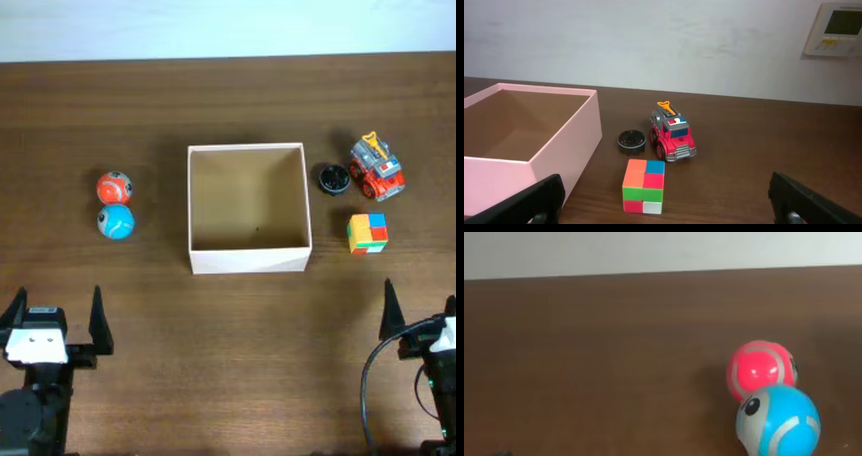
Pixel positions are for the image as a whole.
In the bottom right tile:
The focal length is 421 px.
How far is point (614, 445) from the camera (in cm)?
32.9
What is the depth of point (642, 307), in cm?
53.1
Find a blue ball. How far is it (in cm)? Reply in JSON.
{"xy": [778, 428], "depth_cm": 27.4}
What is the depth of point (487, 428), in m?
0.350
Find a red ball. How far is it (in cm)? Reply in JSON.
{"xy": [761, 365], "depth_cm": 32.9}
